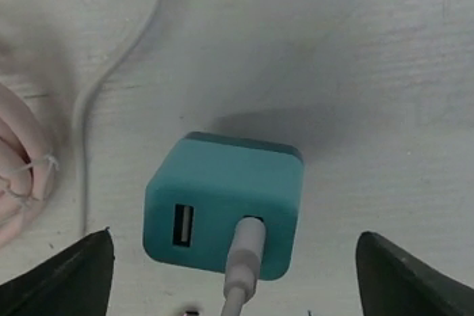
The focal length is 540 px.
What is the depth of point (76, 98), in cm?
18.7
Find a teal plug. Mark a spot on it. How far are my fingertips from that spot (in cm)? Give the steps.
Where the fingertips would meet: pixel (233, 243), depth: about 14.9 cm
Teal plug: pixel (217, 181), depth: about 13.8 cm
Forward = object depth - fingertip depth = 13.8 - 14.9 = -1.1 cm
Right of the fingertips: about -0.4 cm
Down from the fingertips: about -1.7 cm
Distance = sqrt(forward^2 + right^2 + down^2) = sqrt((-1.1)^2 + (-0.4)^2 + (-1.7)^2) = 2.1 cm
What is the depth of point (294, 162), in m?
0.163
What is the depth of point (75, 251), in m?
0.125
